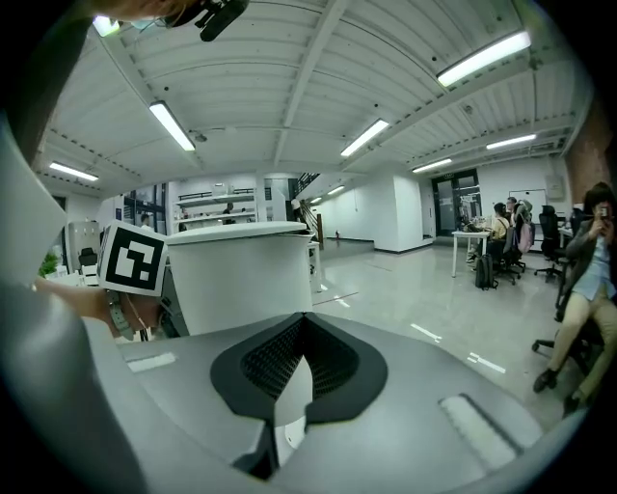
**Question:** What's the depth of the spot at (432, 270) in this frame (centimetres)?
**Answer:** 230.3 cm

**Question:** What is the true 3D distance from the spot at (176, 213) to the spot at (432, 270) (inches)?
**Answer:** 216.6 in

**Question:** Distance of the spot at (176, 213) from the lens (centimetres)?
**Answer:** 263.4 cm

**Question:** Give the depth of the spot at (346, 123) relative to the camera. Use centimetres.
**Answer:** 219.7 cm

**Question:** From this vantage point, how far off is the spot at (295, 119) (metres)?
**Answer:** 2.055 m

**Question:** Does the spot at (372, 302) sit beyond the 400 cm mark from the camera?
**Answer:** no

